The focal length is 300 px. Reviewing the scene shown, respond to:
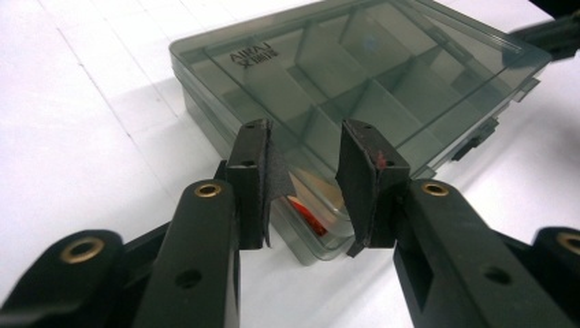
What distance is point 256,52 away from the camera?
179 mm

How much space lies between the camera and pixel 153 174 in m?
0.168

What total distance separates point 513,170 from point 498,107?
0.240 feet

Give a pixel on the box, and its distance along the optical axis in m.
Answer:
[382, 75], 0.194 m

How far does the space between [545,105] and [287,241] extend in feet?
0.990

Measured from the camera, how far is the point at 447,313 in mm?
55

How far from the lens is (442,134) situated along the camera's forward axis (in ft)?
0.568

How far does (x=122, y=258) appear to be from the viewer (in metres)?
0.059

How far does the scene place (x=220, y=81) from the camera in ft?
0.511

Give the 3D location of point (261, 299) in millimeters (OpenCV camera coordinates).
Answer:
(-14, 68, 148)

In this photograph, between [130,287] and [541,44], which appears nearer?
[130,287]

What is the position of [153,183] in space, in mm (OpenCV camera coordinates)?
(-76, 11, 165)

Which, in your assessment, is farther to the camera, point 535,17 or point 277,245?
point 535,17

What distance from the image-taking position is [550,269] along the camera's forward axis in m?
0.060

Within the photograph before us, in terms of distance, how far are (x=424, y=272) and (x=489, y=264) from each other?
19mm

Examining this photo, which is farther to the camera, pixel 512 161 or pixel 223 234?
pixel 512 161

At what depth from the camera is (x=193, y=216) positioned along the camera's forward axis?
66mm

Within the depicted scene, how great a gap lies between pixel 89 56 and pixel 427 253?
0.760 ft
